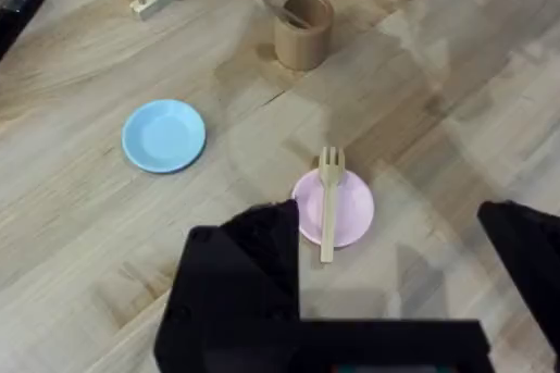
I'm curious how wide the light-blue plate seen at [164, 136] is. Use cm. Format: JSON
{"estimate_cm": 8.0}
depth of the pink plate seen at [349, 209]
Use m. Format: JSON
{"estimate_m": 0.379}
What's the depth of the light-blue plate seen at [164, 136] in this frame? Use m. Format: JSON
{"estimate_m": 0.393}
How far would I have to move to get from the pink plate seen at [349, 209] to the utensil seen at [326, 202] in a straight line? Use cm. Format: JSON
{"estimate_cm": 2.3}
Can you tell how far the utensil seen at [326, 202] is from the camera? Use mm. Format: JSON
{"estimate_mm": 376}
